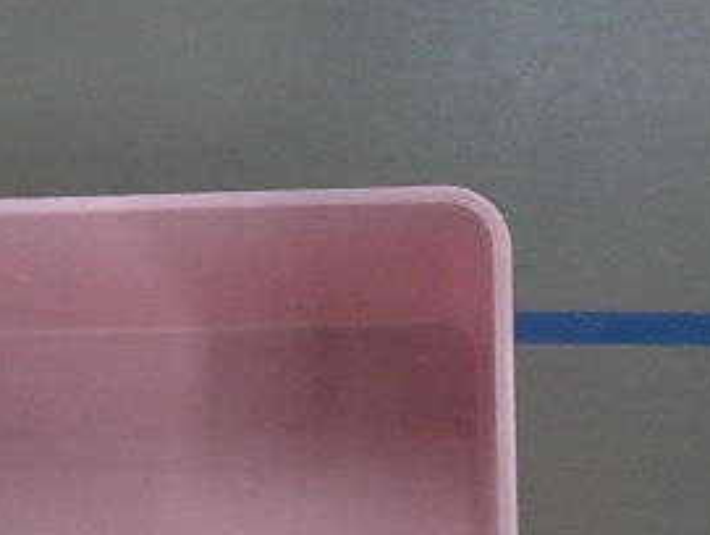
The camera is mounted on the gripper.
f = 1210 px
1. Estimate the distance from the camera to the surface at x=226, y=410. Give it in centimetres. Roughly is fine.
about 37 centimeters
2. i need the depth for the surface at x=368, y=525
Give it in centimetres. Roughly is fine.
about 35 centimeters
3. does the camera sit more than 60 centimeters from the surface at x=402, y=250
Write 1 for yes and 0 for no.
0
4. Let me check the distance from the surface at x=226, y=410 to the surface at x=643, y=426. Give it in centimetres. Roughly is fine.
about 12 centimeters
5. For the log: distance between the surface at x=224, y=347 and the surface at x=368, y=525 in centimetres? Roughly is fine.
about 7 centimeters
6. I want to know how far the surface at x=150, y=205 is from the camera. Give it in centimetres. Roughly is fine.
about 29 centimeters
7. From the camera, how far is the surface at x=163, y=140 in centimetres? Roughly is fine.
about 39 centimeters
